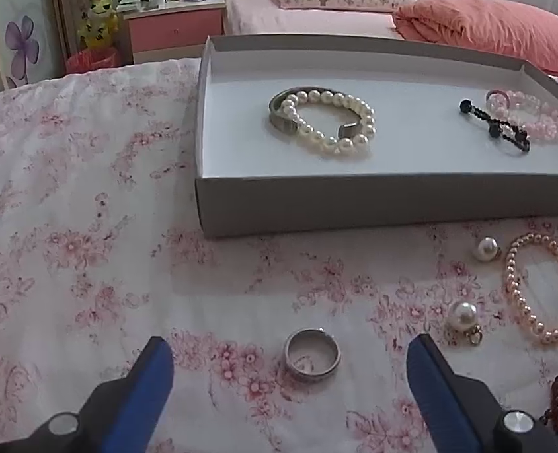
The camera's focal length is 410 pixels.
orange pillow visible = yes
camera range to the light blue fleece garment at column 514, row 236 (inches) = light blue fleece garment not visible
grey box tray (x, y) = column 426, row 209
